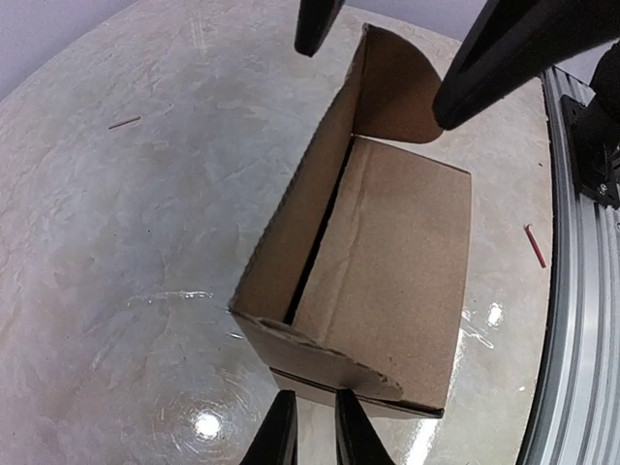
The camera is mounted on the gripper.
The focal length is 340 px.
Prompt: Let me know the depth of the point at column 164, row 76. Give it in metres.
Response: ~0.343 m

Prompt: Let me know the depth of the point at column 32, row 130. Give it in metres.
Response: ~0.297 m

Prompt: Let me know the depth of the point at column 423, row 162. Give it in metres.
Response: ~0.139 m

